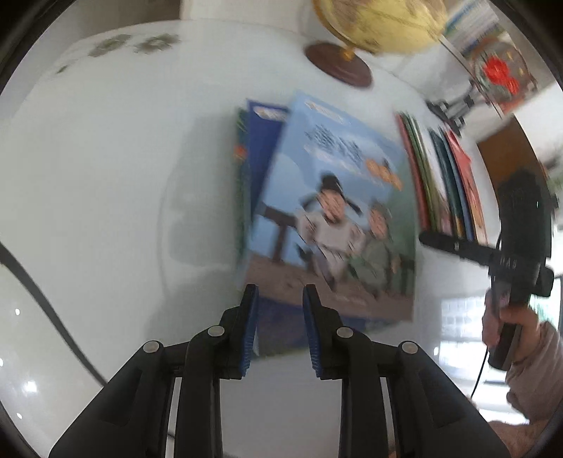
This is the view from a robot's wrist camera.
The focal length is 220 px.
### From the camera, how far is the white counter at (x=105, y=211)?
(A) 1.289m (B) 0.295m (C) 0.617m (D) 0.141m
D

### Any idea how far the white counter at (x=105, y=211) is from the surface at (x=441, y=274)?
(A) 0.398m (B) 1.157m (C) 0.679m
A

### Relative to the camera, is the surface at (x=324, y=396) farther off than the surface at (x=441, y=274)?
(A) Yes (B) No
B

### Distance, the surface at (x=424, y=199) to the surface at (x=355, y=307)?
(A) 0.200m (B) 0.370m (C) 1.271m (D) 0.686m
A

